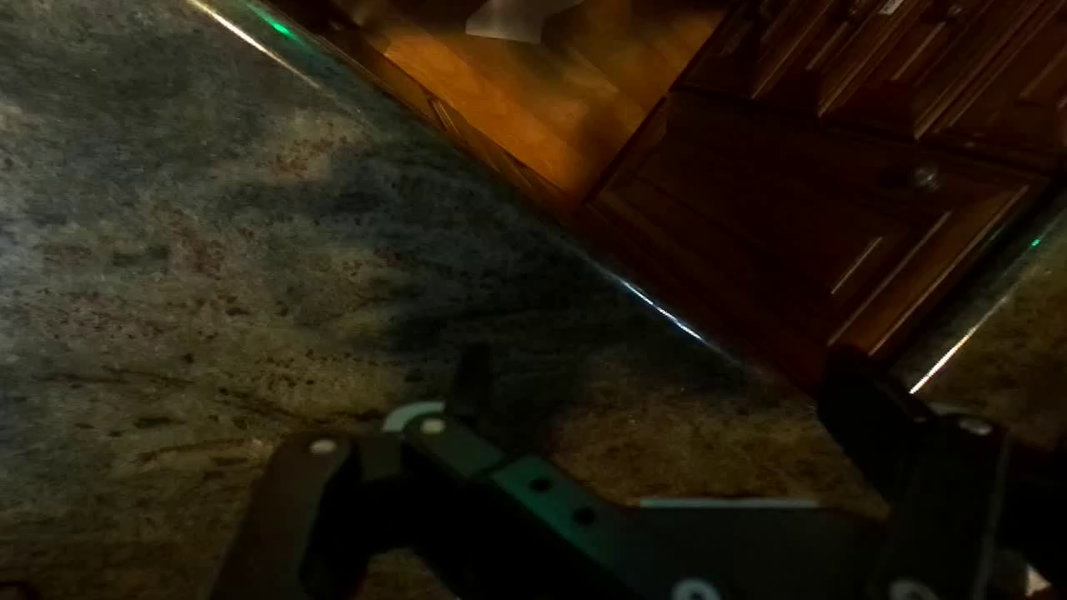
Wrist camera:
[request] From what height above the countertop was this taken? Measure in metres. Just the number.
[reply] 0.337
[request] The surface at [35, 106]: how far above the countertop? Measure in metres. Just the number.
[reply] 0.000
